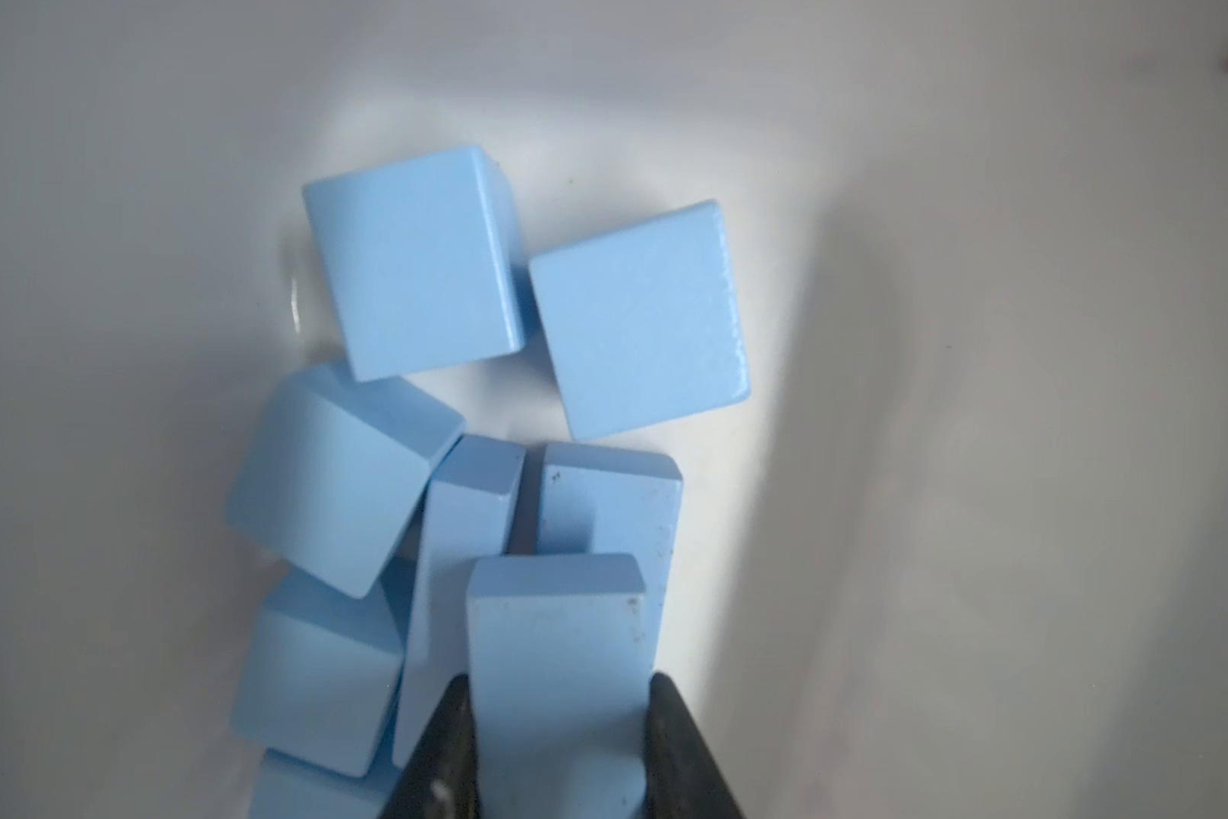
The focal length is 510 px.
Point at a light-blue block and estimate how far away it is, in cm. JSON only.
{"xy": [635, 291], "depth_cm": 7.9}
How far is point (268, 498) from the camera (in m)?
0.090
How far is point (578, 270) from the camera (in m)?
0.079
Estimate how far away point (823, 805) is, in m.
0.125
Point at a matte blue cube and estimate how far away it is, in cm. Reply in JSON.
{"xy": [417, 234], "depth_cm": 7.9}
